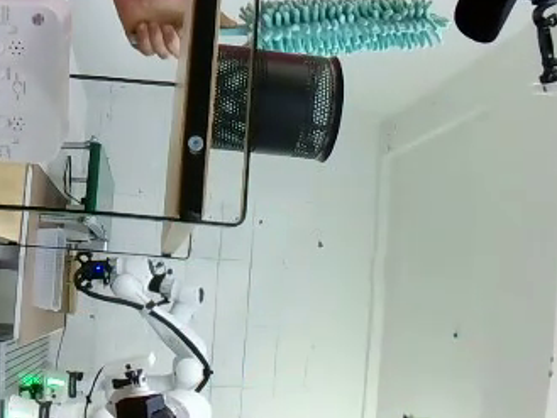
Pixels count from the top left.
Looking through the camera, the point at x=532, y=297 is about 7.4 feet away.
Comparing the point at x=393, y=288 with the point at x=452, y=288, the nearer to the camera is the point at x=452, y=288.
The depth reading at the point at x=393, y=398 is 12.2 feet.
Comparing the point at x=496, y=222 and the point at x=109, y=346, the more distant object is the point at x=109, y=346.
